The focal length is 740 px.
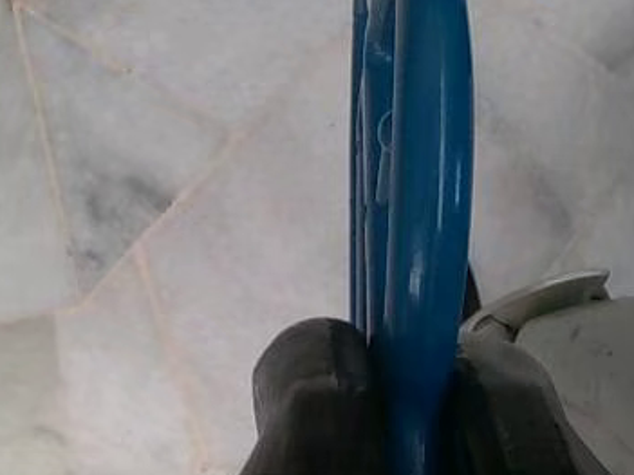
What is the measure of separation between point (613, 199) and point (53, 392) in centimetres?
51.4

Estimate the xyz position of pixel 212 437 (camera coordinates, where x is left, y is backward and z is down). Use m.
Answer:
(0.093, -0.646, 0.180)

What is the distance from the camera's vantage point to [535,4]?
0.623 meters

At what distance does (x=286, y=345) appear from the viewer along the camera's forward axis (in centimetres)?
8.7

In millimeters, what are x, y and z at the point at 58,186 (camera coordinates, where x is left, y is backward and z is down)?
(229, -658, -44)

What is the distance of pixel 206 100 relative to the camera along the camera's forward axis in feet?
2.120

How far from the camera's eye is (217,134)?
25.40 inches

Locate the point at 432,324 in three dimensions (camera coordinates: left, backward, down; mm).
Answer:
(-12, -75, 9)

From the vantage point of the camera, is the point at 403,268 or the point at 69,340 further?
the point at 69,340

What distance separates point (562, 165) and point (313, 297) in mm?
238

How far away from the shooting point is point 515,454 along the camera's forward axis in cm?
6.4

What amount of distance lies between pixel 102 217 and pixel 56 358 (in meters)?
0.132

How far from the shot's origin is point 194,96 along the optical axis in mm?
647

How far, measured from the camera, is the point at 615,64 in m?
0.617

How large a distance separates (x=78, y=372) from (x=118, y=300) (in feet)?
0.245

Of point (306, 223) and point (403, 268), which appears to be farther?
point (306, 223)

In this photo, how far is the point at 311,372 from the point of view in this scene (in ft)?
0.249

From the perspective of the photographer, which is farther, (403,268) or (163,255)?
(163,255)

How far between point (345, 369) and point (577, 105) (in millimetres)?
597

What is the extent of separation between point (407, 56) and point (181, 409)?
0.611 metres

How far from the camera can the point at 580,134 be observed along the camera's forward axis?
61.8 cm
